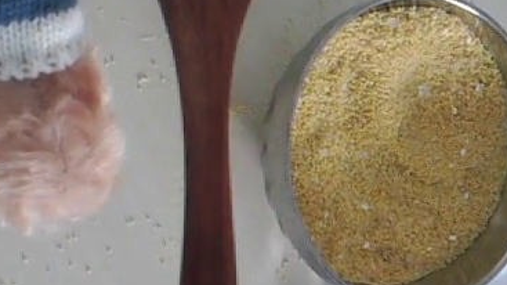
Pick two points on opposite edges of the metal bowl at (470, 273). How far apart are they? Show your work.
Real span ≈ 14.2 cm
Edge pixels: (326, 280), (489, 16)
Apparent span = sqrt((489 - 326)^2 + (280 - 16)^2) = 310 px
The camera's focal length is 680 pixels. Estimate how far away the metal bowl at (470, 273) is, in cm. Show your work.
Distance = focal length * real span / apparent span = 680 * 14.2 / 310 = 31.1 cm
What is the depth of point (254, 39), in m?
0.339
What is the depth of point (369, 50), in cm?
30.9
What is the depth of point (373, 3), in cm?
28.3
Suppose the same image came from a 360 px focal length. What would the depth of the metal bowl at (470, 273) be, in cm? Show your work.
Distance = focal length * real span / apparent span = 360 * 14.2 / 310 = 16.5 cm
